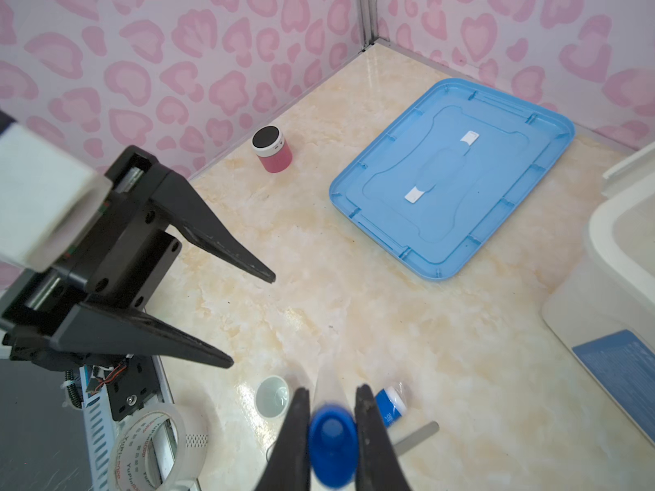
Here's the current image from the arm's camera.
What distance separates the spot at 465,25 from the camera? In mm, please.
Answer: It's 503 millimetres away.
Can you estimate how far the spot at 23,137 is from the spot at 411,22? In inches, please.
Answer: Close to 28.4 inches.
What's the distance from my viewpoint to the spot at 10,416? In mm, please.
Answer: Close to 444 millimetres.
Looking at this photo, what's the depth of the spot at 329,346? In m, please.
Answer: It's roughly 0.372 metres from the lens.
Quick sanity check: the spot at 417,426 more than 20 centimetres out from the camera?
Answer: Yes
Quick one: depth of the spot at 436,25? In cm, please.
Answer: Approximately 55.0 centimetres.
